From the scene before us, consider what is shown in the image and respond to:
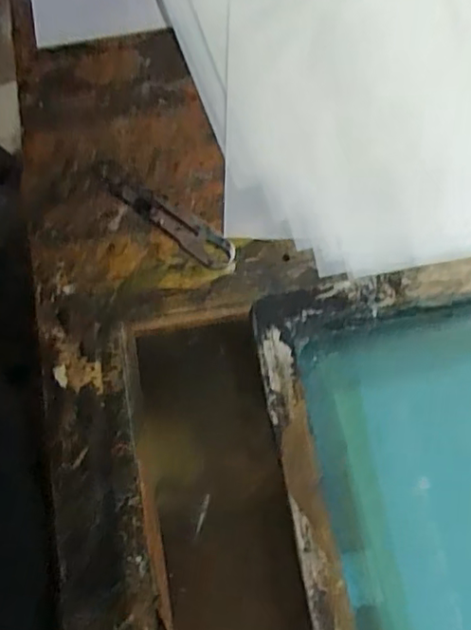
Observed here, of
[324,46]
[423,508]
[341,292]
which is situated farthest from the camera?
[324,46]

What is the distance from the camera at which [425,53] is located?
0.625 m

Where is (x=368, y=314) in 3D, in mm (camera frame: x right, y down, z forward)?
(107, 3, 489)

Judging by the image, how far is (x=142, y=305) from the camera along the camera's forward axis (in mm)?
526

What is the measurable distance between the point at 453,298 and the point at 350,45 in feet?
0.971

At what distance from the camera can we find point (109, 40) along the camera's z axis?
644 millimetres

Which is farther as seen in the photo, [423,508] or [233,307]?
[233,307]

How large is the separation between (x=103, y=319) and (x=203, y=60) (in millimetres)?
277

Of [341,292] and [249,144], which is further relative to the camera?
[249,144]

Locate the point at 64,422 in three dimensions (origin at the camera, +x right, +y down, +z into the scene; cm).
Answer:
(-14.0, 9.1, 48.3)

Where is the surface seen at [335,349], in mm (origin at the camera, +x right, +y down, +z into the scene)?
(83, 32, 499)

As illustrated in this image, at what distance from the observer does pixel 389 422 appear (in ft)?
1.566

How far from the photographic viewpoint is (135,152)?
598mm

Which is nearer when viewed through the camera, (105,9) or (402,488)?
(402,488)

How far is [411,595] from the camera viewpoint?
1.362ft

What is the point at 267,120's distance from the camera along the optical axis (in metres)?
0.635

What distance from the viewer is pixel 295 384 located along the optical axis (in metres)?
0.458

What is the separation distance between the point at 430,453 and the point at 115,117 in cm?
42.8

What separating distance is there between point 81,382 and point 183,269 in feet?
0.432

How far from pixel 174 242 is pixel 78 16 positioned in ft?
0.889

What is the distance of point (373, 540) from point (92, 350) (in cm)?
27.7

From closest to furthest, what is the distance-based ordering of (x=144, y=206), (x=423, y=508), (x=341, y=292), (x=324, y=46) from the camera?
(x=423, y=508) → (x=341, y=292) → (x=144, y=206) → (x=324, y=46)

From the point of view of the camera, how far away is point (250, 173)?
60.3 centimetres
